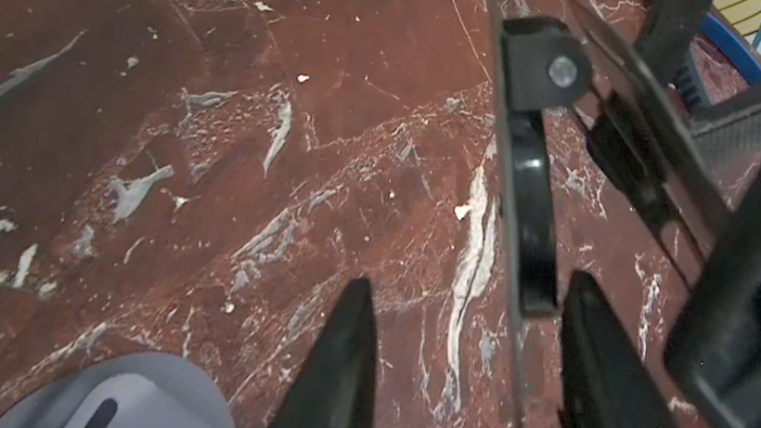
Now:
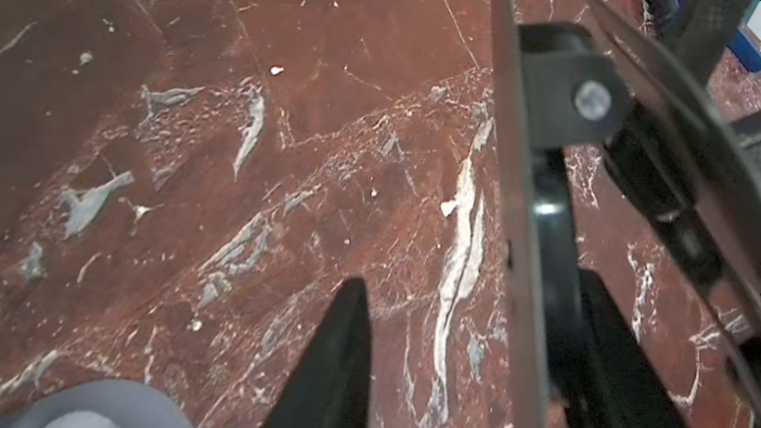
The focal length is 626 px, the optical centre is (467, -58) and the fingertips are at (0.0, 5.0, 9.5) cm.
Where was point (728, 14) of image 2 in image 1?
[690, 16]
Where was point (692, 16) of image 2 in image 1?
[659, 17]
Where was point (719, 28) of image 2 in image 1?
[683, 28]
